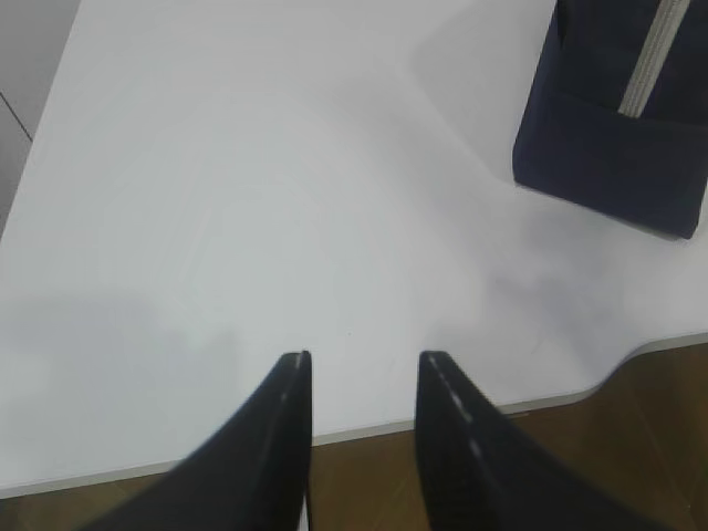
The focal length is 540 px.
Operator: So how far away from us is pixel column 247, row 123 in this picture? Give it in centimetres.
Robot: 54.7 cm
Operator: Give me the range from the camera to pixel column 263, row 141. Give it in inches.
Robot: 20.8 in
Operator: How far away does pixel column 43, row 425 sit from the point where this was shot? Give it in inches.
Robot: 14.2 in
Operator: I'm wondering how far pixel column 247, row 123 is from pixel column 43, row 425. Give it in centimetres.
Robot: 32.0 cm
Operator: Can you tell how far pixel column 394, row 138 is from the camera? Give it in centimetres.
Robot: 52.2 cm
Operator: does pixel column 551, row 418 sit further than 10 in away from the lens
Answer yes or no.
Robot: yes
